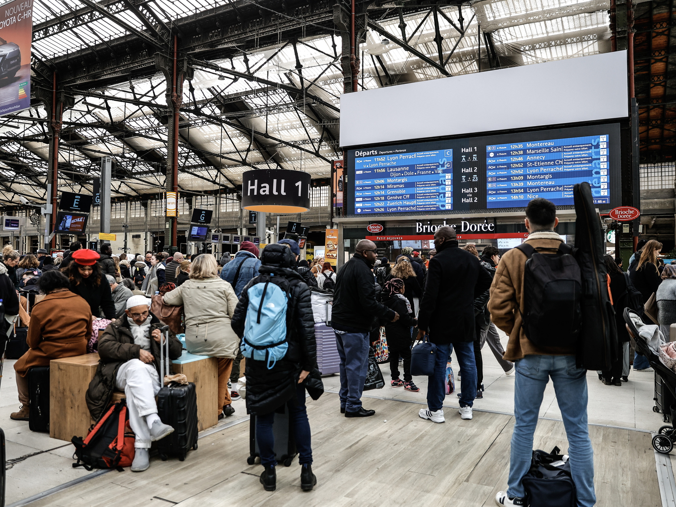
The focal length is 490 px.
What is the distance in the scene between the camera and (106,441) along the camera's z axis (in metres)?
3.48

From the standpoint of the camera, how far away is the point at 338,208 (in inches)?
939

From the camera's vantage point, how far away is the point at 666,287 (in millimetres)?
5793

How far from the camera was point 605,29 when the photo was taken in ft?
49.6

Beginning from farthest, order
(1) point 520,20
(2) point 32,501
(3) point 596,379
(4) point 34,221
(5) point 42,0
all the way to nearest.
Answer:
(4) point 34,221, (5) point 42,0, (1) point 520,20, (3) point 596,379, (2) point 32,501

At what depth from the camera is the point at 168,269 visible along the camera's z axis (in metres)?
8.56

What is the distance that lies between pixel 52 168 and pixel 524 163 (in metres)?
19.5

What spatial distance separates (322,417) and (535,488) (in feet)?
7.61

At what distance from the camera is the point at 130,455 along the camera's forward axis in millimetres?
3468

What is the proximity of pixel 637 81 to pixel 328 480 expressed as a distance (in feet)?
74.5

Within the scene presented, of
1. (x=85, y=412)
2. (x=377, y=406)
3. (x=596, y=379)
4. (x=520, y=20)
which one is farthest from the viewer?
(x=520, y=20)

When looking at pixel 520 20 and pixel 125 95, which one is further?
pixel 125 95

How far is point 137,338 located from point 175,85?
1698 cm

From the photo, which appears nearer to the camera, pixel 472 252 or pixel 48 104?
pixel 472 252

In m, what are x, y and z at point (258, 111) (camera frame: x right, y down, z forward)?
(-3.64, -6.46, 22.25)

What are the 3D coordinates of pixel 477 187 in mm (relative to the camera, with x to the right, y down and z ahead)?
(3045, -1446, 10820)

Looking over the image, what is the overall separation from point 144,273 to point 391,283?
8.57 m

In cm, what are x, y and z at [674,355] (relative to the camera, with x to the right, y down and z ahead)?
(269, 82, 402)

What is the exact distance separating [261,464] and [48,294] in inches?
94.1

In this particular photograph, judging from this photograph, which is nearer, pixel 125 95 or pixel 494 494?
pixel 494 494

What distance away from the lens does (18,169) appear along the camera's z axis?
113 ft

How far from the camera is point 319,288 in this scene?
7.49 m

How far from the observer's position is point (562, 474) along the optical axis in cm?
281
